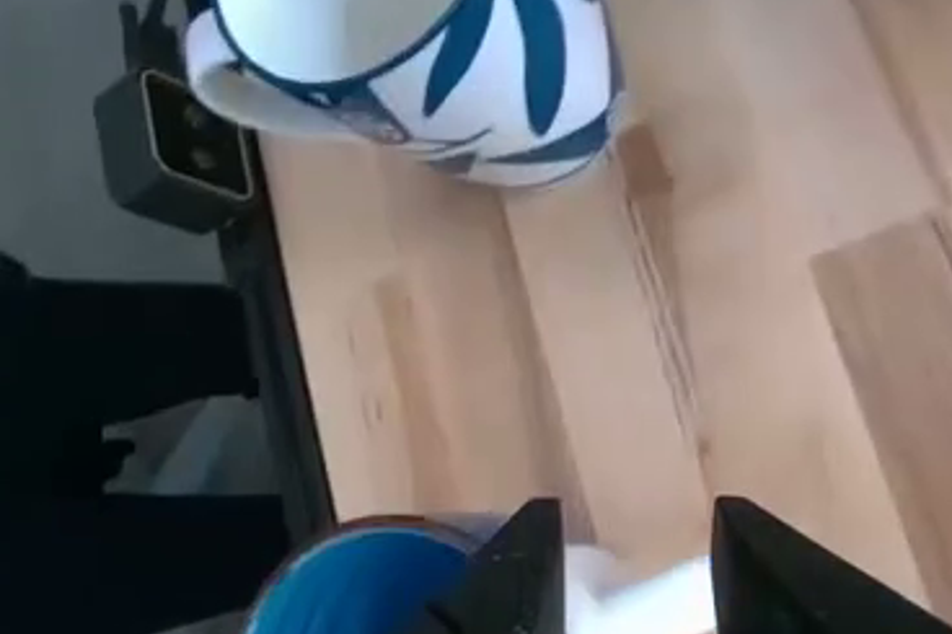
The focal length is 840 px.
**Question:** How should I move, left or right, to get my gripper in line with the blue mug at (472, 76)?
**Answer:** left

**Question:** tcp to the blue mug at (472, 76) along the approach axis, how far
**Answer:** approx. 11.7 cm

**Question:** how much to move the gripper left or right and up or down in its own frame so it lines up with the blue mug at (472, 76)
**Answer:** left 3.3 cm, then up 5.6 cm

